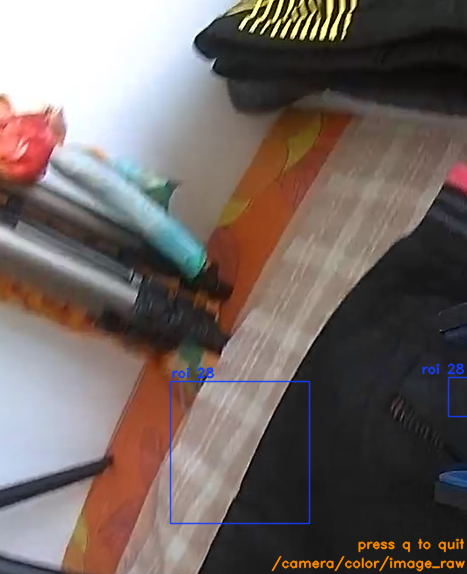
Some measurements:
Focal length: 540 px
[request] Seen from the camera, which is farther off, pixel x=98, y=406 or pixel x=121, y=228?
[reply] Pixel x=98, y=406.
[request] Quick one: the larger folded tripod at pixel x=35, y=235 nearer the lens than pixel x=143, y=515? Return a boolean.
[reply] True
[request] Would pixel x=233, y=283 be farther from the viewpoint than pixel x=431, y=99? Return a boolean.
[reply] True
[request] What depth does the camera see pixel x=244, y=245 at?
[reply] 37.7 centimeters.
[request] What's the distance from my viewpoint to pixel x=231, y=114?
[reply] 39.2 centimeters.
